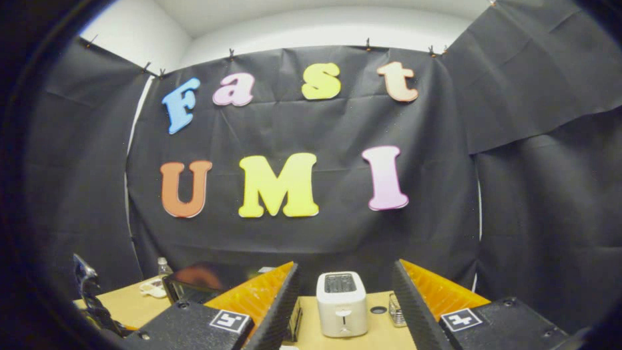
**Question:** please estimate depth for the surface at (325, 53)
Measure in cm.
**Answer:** Approx. 103.1cm

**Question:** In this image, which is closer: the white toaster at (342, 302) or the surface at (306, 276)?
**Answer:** The white toaster at (342, 302)

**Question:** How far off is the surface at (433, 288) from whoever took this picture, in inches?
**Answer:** Approx. 3.5in

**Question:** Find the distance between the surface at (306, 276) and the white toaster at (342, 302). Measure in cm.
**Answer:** Approx. 44.0cm

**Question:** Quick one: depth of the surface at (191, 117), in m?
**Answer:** Approx. 0.989m

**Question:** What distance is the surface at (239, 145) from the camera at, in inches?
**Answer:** Approx. 38.6in

